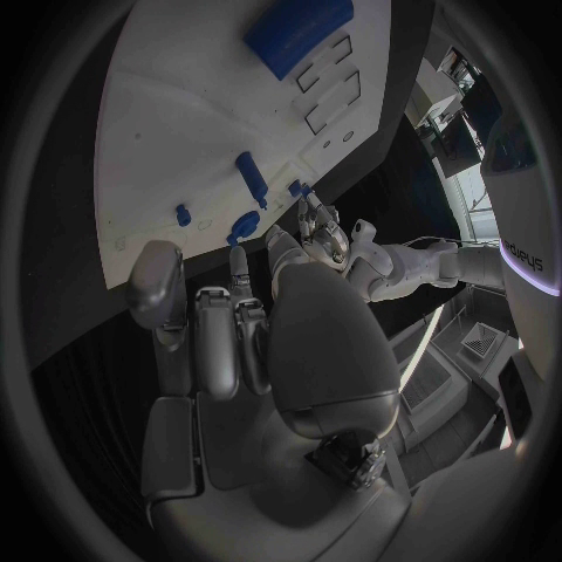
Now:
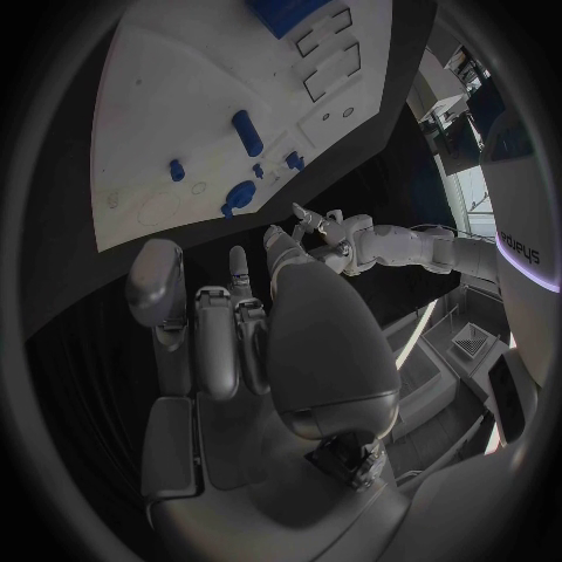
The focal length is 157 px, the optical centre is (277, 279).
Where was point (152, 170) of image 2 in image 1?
[159, 216]
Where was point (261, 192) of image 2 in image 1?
[265, 220]
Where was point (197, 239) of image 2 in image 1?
[203, 267]
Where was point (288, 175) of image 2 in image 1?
[291, 201]
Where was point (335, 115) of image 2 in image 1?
[335, 141]
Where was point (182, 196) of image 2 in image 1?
[188, 233]
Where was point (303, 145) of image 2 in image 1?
[305, 173]
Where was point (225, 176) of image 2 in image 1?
[230, 210]
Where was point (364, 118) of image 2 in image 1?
[364, 138]
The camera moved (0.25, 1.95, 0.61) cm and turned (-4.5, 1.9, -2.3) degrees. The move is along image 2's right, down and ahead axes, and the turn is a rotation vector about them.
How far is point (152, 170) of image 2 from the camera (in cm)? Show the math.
In image 1: (159, 216)
Lens distortion: too large to triangulate
Depth by eye ≈ 10.4 cm
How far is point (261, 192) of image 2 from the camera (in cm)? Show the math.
In image 1: (265, 220)
Lens distortion: too large to triangulate
Depth by eye ≈ 34.2 cm
